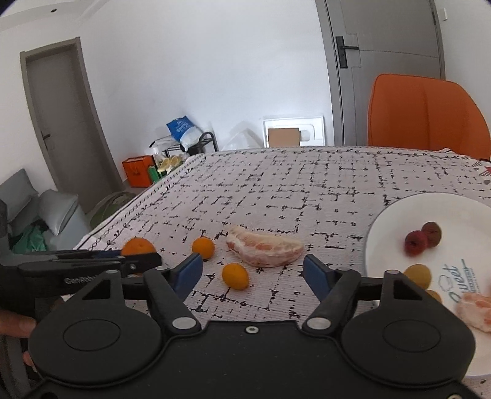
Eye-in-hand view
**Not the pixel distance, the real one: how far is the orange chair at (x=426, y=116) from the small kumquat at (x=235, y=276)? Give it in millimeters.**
approx. 737 mm

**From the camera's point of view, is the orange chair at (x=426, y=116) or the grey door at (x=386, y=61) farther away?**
the grey door

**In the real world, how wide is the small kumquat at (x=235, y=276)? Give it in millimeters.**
approx. 26 mm

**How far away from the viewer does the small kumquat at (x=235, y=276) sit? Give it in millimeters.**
approx. 195 mm

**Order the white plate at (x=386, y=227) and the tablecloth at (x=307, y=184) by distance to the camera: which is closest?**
the white plate

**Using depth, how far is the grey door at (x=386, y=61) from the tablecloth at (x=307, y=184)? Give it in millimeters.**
approx. 1440 mm

